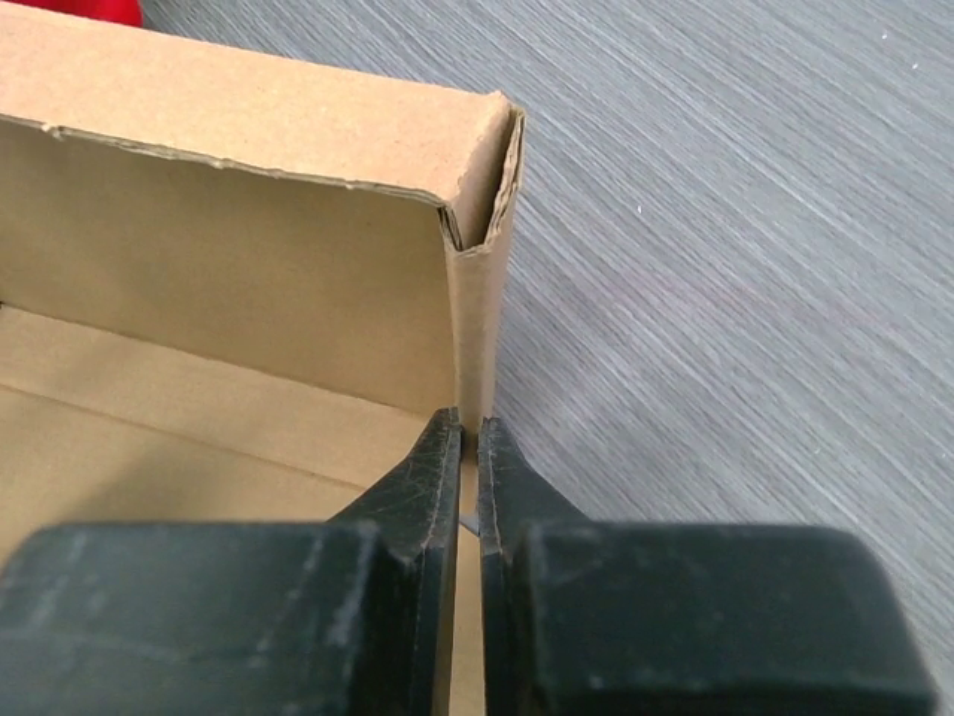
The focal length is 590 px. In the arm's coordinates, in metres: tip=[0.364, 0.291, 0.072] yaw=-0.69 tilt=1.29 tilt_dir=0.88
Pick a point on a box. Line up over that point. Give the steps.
Box: at (257, 245)
Where the gripper would land: (468, 427)
Error right in the image: about -0.050 m
Error up in the image: about 0.037 m
Image right, in the arm's axes = (cos(yaw), sin(yaw)) = (cos(-0.69), sin(-0.69)) = (0.771, -0.637)
Image up, in the arm's axes = (-sin(yaw), cos(yaw)) = (0.637, 0.771)
Move = error right * image right + error up * image up = -0.050 * (0.771, -0.637) + 0.037 * (0.637, 0.771) = (-0.015, 0.060) m
Goal = tip + move = (0.364, 0.291) + (-0.015, 0.060) = (0.349, 0.351) m
Distance to move = sqrt((-0.015)^2 + 0.060^2) = 0.062 m
Lined up before moving (within 0.02 m)? 0.062 >= 0.02, so no
